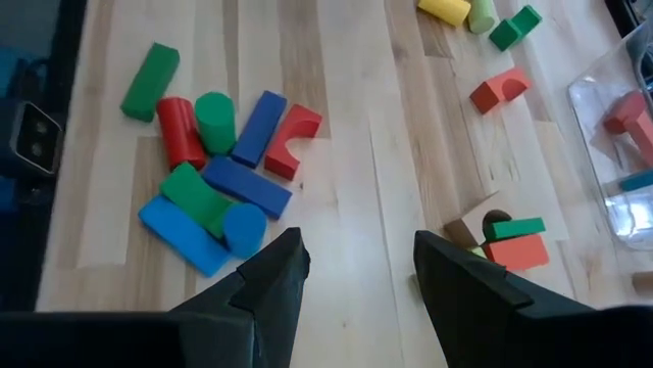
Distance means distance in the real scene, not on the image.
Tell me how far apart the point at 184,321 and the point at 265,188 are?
0.839ft

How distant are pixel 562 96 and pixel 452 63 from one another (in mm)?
164

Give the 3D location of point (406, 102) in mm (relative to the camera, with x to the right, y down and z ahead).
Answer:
(83, -92, 374)

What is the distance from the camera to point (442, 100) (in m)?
0.387

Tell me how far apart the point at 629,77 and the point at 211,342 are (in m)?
0.577

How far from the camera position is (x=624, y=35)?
20.27 inches

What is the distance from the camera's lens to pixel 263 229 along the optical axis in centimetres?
23.1

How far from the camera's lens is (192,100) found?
1.030 ft

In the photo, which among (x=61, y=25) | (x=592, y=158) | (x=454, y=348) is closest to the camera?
(x=454, y=348)

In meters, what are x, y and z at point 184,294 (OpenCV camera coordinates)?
(-0.116, 0.086, 0.259)

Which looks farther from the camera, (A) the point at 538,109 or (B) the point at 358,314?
(A) the point at 538,109

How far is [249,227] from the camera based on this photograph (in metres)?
0.228

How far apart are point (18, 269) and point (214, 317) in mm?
291

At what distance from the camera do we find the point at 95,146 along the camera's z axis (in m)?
0.279

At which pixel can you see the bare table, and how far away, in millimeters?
[351, 204], 318 millimeters

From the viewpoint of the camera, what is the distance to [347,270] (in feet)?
0.971

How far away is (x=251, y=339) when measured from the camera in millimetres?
56

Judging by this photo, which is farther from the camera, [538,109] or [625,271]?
[538,109]
